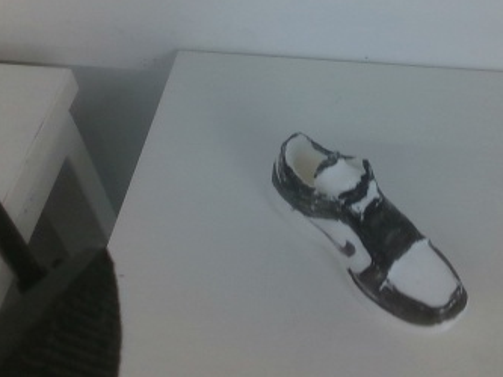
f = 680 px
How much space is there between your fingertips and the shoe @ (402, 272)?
12.9 inches
